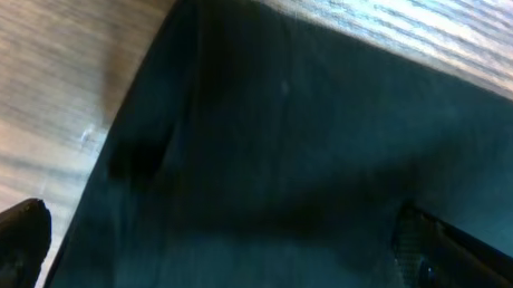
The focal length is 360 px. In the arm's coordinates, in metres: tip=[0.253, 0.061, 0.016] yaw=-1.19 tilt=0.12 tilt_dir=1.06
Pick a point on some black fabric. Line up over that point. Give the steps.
Black fabric: pixel (284, 130)
Spot straight below the gripper: (228, 169)
Gap right in the picture ≈ 0.017 m
Gap up in the picture ≈ 0.015 m
Picture right, in the arm's axes = (cos(yaw), sin(yaw)) = (cos(-1.19), sin(-1.19)) = (0.372, -0.928)
Picture up, in the arm's axes = (-sin(yaw), cos(yaw)) = (0.928, 0.372)
Move = gap right * picture right + gap up * picture up = 0.017 * (0.372, -0.928) + 0.015 * (0.928, 0.372) = (0.020, -0.010) m
Goal = tip + move = (0.253, 0.061) + (0.020, -0.010) = (0.273, 0.051) m
Length of the move = sqrt(0.020^2 + (-0.010)^2) = 0.022 m
Already lined up (within 0.02 m)? 0.022 >= 0.02, so no
